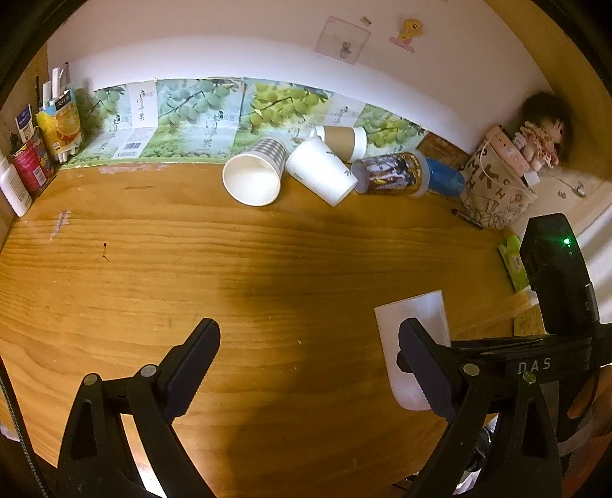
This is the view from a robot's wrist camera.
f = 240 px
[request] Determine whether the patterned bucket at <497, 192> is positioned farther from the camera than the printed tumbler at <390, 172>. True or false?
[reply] True
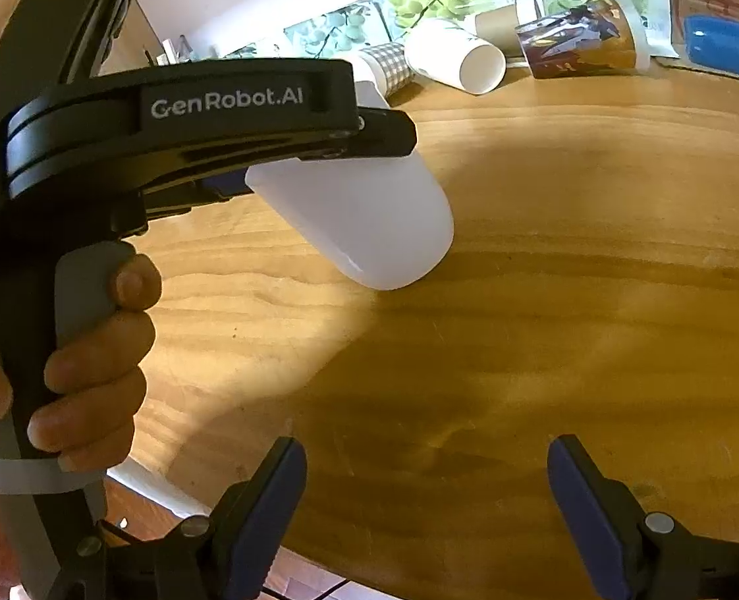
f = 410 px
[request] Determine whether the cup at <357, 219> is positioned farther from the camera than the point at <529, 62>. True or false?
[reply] False
